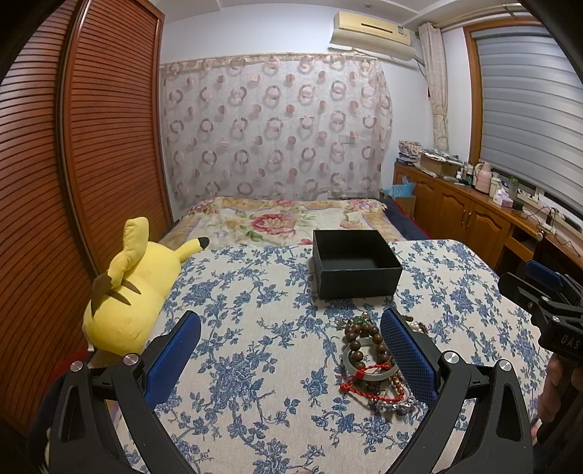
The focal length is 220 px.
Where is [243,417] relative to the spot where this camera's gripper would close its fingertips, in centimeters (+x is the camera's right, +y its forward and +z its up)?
(-5.0, 5.0, -14.1)

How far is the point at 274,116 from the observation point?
6.067ft

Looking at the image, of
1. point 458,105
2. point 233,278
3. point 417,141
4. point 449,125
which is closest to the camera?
point 233,278

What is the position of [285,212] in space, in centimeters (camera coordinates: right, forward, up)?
(-3.5, 140.4, 22.3)

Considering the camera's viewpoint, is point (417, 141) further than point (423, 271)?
Yes

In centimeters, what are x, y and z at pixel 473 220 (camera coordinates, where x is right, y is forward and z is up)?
(126.0, 116.3, 18.9)

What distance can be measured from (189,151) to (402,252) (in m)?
2.15

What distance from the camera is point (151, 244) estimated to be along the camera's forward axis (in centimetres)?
61.2

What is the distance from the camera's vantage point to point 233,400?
0.649ft

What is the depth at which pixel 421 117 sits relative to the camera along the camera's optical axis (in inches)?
72.63

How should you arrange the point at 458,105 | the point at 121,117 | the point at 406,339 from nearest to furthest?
1. the point at 406,339
2. the point at 121,117
3. the point at 458,105

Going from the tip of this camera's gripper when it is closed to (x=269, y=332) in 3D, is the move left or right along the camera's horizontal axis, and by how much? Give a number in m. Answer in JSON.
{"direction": "left", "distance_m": 0.029}

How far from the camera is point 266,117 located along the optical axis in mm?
1846

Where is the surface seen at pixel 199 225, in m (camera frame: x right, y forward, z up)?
(-0.509, 1.162, 0.125)

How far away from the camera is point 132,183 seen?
843mm

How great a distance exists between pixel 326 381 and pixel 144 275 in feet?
1.83

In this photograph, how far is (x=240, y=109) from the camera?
177.8 centimetres

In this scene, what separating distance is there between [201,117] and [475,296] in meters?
2.32

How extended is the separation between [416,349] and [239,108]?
7.338ft

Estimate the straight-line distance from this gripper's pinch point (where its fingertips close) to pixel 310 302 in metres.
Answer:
0.21

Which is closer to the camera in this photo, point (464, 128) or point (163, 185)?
point (163, 185)

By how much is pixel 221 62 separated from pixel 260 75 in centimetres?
42.5

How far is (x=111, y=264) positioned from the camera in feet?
1.39

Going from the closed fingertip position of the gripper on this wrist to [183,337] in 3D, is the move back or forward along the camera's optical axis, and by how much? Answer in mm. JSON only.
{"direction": "back", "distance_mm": 43}

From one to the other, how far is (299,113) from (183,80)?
4.011 feet

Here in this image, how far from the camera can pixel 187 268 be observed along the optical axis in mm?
410

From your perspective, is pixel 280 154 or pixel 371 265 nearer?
pixel 371 265
